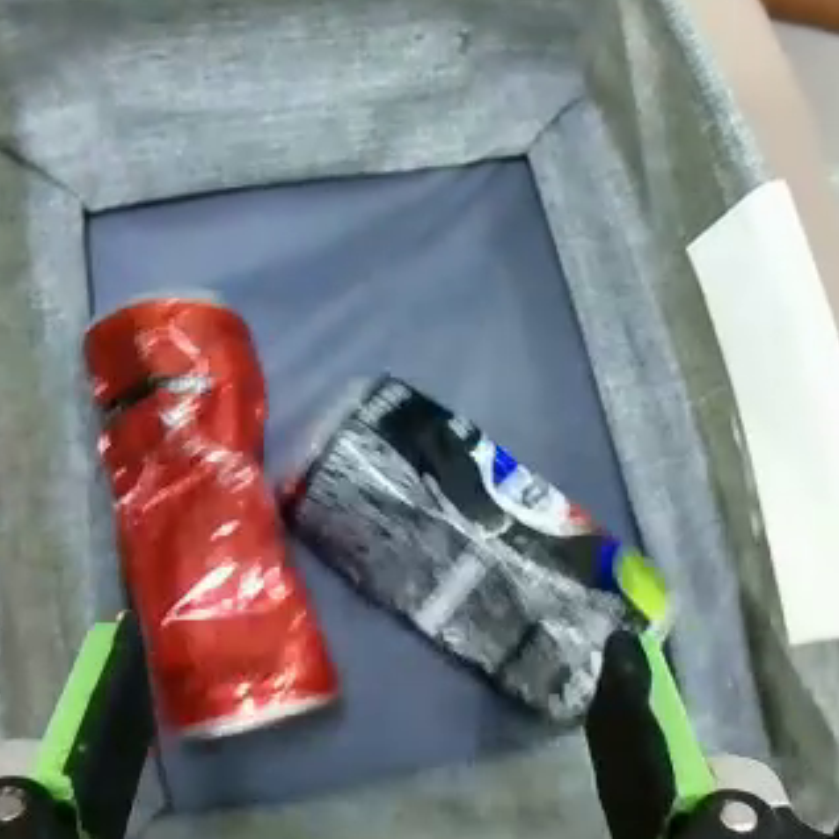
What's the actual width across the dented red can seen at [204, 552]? 4.5cm.
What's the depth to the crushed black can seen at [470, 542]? 25.4cm.
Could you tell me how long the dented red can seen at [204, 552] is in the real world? 12.1cm.
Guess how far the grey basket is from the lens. 30.5cm.
